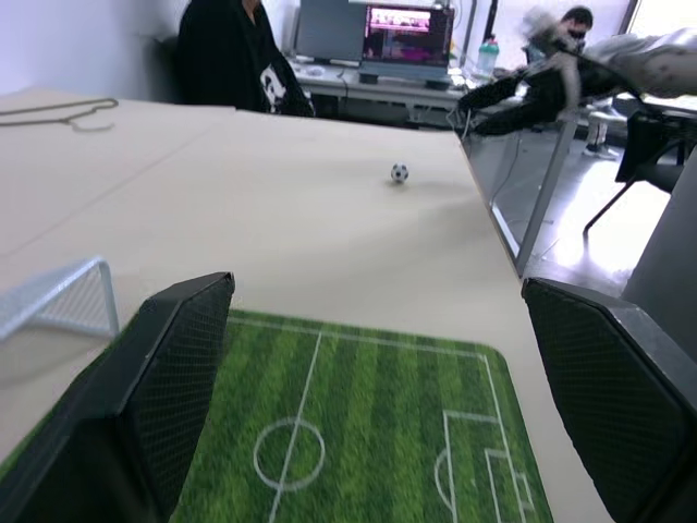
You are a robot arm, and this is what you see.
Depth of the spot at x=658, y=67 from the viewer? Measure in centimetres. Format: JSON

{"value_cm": 41.3}

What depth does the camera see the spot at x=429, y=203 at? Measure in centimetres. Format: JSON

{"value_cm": 48.3}

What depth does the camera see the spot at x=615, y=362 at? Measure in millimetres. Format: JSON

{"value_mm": 68}

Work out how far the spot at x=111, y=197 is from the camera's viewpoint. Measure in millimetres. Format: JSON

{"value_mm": 435}

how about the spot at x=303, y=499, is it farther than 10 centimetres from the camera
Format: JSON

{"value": true}

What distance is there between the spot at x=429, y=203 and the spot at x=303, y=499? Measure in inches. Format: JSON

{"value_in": 14.3}

